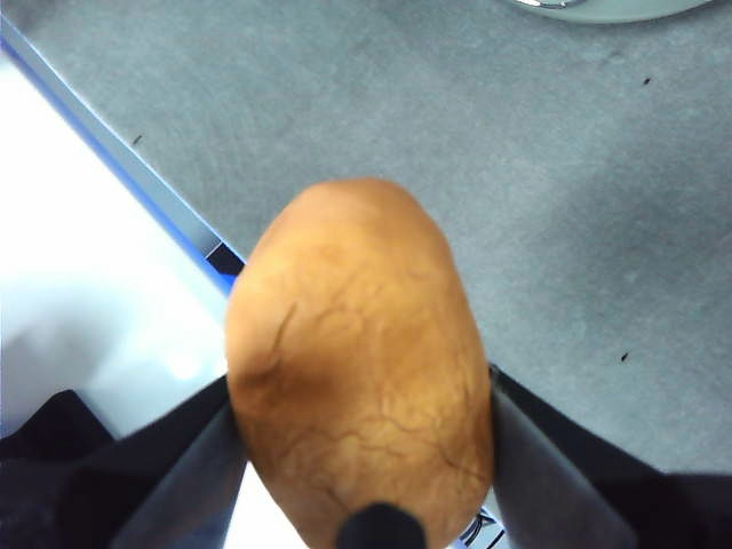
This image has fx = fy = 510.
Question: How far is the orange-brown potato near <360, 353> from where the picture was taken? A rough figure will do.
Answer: 9 cm

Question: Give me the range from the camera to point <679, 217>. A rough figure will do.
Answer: 31 cm

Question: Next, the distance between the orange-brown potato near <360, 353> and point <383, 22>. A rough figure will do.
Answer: 30 cm

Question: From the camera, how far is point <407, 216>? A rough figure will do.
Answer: 11 cm

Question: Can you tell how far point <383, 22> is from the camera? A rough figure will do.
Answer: 33 cm

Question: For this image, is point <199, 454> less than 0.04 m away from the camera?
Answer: no

